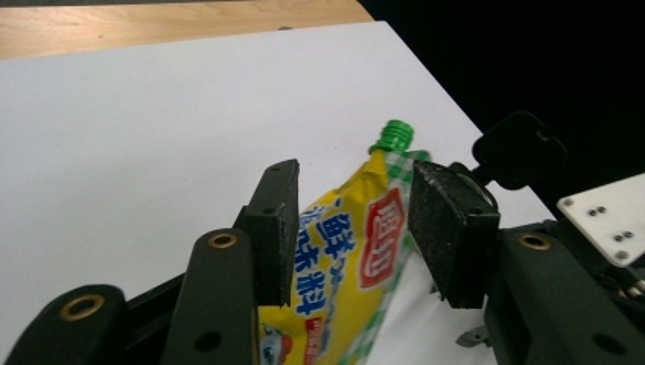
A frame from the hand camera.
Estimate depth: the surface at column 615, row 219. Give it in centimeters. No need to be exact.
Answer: 22 cm
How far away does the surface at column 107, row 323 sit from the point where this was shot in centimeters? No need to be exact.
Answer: 5 cm
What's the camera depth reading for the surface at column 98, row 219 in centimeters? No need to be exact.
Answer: 25 cm
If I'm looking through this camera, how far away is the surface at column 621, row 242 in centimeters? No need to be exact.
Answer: 21 cm
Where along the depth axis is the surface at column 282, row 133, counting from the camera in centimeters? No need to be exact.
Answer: 38 cm
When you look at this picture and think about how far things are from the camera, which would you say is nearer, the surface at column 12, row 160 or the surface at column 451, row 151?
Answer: the surface at column 12, row 160
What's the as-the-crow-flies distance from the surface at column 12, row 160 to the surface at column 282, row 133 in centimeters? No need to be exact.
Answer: 23 cm
